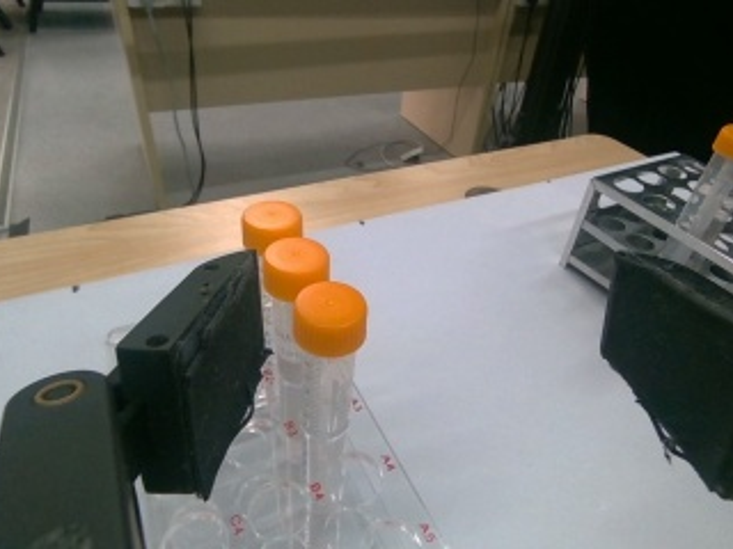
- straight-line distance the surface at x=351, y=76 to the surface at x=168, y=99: 0.54 m
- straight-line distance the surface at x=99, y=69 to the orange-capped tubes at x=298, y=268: 3.02 m
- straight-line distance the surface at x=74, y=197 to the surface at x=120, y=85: 1.07 m
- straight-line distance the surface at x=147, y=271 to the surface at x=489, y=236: 0.25 m
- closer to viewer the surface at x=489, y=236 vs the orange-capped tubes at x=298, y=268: the orange-capped tubes at x=298, y=268
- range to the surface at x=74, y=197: 1.67 m
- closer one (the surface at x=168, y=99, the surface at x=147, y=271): the surface at x=147, y=271
